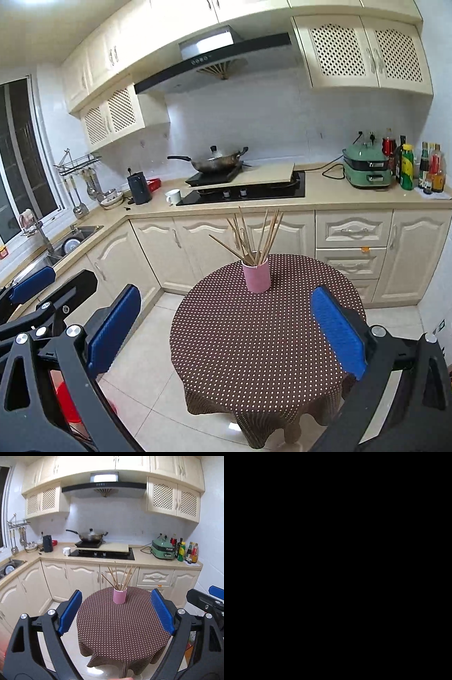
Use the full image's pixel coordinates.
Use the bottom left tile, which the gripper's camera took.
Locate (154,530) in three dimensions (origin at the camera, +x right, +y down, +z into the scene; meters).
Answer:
(0.605, -0.530, 1.369)

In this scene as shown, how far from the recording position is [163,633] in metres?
0.428

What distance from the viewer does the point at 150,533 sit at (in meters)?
1.396

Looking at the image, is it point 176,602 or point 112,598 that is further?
point 176,602

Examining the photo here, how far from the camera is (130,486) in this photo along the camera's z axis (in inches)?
29.78

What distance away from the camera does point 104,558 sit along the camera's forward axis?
1.090m

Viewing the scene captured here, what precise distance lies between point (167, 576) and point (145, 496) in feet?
3.070

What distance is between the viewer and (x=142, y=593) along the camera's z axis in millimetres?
739

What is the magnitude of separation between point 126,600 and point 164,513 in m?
1.001

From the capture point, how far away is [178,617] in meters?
0.071

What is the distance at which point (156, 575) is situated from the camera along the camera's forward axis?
1.051 metres

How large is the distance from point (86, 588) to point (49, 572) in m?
0.538

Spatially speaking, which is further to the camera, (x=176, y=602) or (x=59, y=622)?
(x=176, y=602)

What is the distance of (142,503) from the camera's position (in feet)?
4.002

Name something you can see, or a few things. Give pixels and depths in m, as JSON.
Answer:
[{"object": "round dotted table", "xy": [121, 628], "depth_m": 0.481}]

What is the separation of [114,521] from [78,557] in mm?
711

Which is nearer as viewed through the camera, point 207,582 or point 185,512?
point 207,582

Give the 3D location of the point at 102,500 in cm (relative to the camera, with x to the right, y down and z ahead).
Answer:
(-14.0, -93.2, 125.9)
